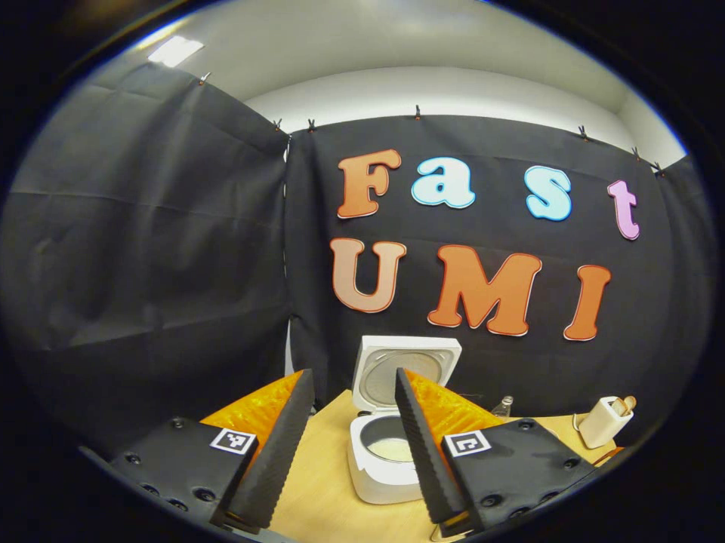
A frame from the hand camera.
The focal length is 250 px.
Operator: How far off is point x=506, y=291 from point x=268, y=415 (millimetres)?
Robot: Roughly 788 millimetres.
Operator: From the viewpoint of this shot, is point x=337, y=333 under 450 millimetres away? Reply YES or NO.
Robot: NO
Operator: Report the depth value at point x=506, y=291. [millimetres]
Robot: Around 684 millimetres.
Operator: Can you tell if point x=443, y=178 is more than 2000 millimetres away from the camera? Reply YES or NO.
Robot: NO
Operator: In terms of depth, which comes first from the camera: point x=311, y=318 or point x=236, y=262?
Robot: Point x=236, y=262 is nearer the lens.
